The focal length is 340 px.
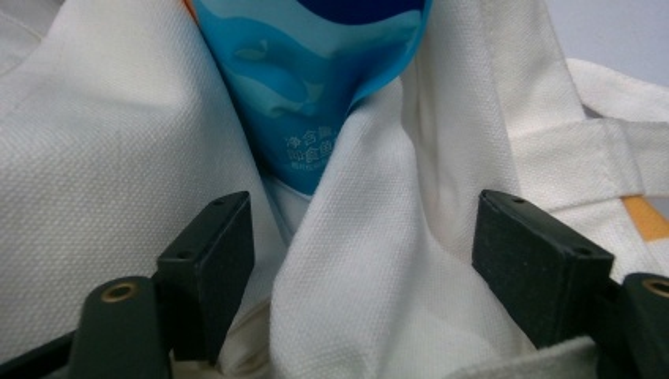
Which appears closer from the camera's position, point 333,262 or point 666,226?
point 333,262

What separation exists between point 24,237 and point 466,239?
0.369ft

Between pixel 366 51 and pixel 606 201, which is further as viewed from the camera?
pixel 606 201

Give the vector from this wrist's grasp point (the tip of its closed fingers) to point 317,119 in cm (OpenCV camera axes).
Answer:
(-1.4, -3.0, 0.2)

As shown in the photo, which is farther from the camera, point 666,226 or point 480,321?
point 666,226

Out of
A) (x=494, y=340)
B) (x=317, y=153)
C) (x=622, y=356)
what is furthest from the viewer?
(x=317, y=153)

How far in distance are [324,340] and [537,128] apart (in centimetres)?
14.0

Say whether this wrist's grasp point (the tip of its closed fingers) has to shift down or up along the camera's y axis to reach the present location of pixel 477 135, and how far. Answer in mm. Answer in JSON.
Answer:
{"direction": "up", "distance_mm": 22}

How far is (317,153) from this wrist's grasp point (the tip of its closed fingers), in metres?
0.030

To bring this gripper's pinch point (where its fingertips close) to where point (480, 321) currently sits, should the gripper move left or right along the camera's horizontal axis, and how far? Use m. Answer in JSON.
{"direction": "right", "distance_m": 0.030}

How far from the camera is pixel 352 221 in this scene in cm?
8.1

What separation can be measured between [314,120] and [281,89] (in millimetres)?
16

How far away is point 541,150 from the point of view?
151 mm

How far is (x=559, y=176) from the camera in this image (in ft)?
0.486

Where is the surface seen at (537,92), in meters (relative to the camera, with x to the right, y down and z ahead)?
(0.094, -0.045, 0.158)

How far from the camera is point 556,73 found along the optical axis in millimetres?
158

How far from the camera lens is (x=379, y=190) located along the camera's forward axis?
85 millimetres

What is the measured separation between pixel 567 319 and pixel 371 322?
3.8 cm

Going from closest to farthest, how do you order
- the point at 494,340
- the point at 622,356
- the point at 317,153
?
the point at 622,356, the point at 494,340, the point at 317,153

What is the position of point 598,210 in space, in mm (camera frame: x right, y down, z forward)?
(106, 9, 137)

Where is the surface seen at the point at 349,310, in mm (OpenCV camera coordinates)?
(3, 26, 73)

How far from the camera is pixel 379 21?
84 millimetres

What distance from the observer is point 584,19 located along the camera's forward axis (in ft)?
0.743

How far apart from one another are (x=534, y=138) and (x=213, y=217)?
0.461 ft

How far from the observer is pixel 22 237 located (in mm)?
73

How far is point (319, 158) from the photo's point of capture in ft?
0.429

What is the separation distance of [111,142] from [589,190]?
0.179 meters
